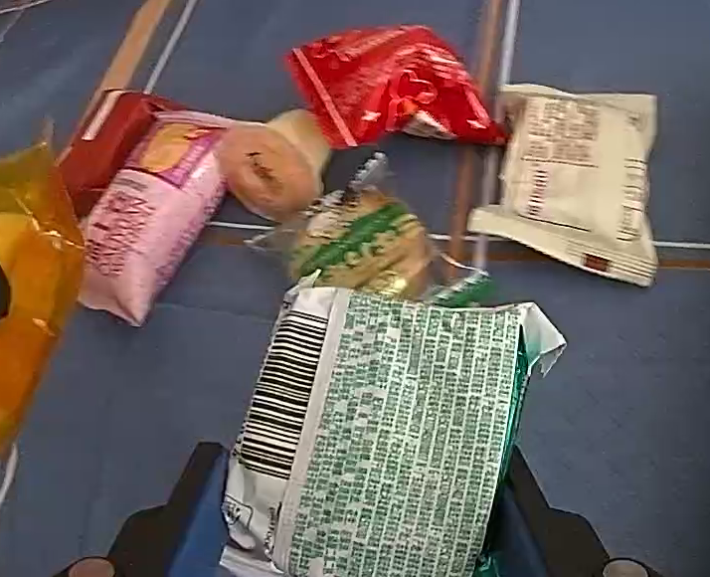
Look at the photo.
In the real scene, the round biscuit pack at pixel (x=365, y=237) and the pink packet at pixel (x=151, y=212) are separated by 9cm, point to point.
The distance from the spot at pixel (x=687, y=404) to the red pouch at pixel (x=390, y=83) is 15cm.
The camera sees the red pouch at pixel (x=390, y=83) at a depth of 22cm.
Looking through the camera, the spot at pixel (x=235, y=294) is about 25cm away.
The pink packet at pixel (x=151, y=212) sits 24cm from the camera.
Relative to the camera, the white packet at pixel (x=579, y=182) sits at a depth of 20cm.
The round biscuit pack at pixel (x=365, y=237) sits 22cm from the camera.
